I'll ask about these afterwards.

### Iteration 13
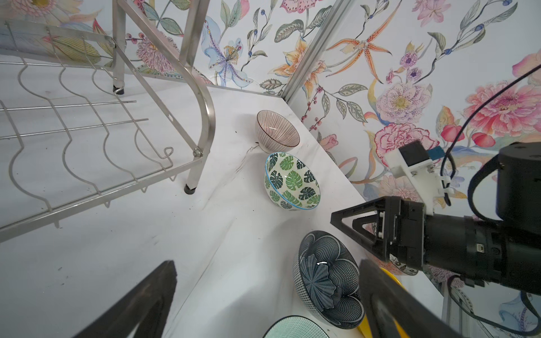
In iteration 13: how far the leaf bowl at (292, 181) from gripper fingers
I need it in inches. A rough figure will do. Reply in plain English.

I estimate 13 inches.


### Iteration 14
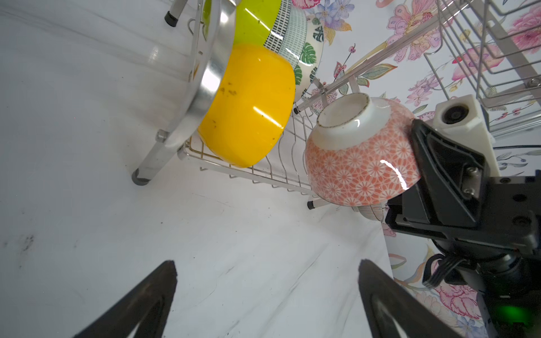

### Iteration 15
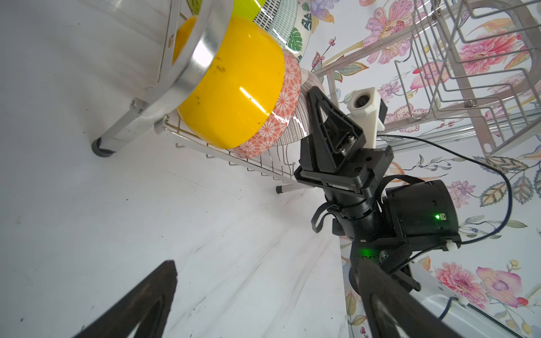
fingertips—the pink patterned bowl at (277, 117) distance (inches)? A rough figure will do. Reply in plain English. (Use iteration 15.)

Something like 4 inches.


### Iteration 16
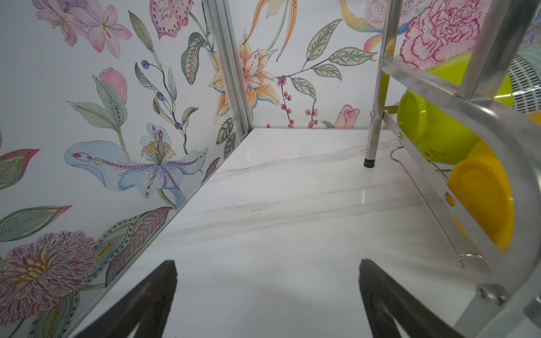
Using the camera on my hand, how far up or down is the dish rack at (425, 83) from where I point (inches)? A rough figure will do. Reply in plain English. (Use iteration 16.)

3 inches up relative to the gripper axis.

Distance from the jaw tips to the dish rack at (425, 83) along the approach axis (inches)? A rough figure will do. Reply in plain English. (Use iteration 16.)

Roughly 4 inches ahead of the tips.

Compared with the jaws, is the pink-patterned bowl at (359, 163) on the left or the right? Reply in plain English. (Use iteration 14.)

The pink-patterned bowl at (359, 163)? right.

